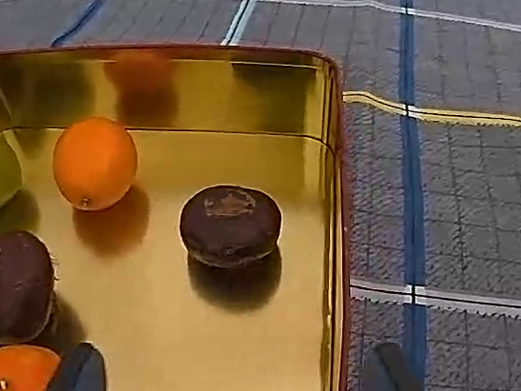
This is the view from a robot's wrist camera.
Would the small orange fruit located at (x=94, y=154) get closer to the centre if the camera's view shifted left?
yes
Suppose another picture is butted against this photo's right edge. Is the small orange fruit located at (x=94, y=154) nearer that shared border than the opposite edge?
no
